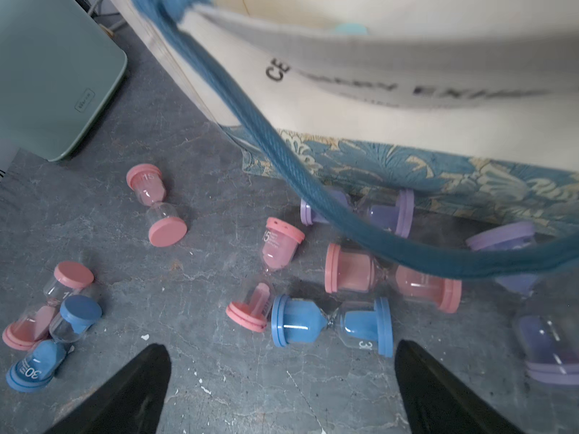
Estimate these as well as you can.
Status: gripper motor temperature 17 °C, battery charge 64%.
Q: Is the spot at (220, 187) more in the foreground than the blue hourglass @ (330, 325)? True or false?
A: false
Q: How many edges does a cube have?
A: Twelve edges
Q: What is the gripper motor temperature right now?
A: The gripper motor temperature is 17 °C.
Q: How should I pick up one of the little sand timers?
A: Gently, without squeezing it too hard
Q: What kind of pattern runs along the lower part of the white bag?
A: It has an ornate leafy pattern in blue and cream.
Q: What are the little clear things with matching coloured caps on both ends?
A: Small sand timers (hourglasses)
